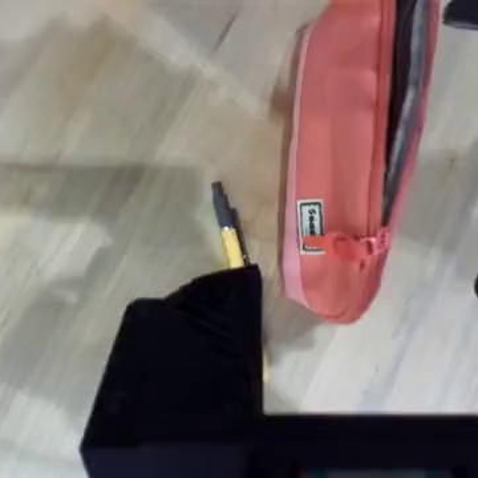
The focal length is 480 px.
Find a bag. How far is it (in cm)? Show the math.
Position in the image: (368, 40)
Edges: (290, 147), (413, 165)
Apparent size = √((413 - 290)² + (165 - 147)²) = 124 px
Actual size ≈ 8.0 cm
Distance from the camera = focal length · actual size / apparent size = 480 · 8.0 / 124 = 31.0 cm
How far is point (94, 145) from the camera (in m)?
0.319
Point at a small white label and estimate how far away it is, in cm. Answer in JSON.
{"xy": [310, 206], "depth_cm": 31.2}
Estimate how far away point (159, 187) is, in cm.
33.2
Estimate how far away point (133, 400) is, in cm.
10.4
